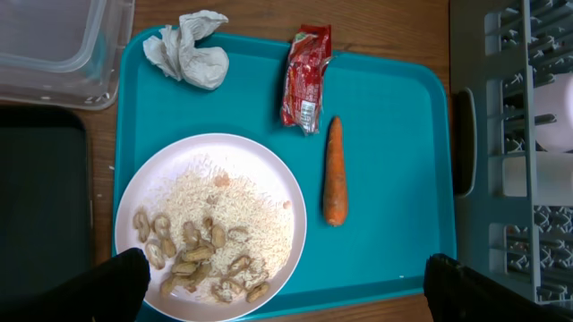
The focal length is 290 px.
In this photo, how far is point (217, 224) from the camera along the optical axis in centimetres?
29.6

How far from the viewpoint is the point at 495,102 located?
379mm

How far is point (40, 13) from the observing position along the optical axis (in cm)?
27.5

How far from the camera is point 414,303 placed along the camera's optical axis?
1.255ft

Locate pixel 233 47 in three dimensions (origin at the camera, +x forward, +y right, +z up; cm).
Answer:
(32.6, -6.1, 12.8)

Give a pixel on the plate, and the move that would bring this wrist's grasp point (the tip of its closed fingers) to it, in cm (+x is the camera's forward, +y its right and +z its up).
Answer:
(207, 215), offset (20.1, -8.0, -2.0)

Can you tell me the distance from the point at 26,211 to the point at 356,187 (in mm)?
340

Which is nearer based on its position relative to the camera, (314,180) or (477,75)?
(314,180)

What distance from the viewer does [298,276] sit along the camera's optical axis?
1.093ft

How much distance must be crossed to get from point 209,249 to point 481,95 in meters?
0.401

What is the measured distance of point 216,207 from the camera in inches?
11.84

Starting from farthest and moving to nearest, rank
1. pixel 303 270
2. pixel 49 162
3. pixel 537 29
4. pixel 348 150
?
pixel 537 29 → pixel 348 150 → pixel 303 270 → pixel 49 162

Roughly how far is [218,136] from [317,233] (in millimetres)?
161

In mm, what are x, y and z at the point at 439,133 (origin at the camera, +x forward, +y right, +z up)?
(413, 217, 40)

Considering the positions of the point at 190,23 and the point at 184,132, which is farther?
the point at 184,132

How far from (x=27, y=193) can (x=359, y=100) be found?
1.205ft

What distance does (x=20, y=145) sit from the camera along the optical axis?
26.0 cm

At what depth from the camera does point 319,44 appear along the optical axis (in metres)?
0.337
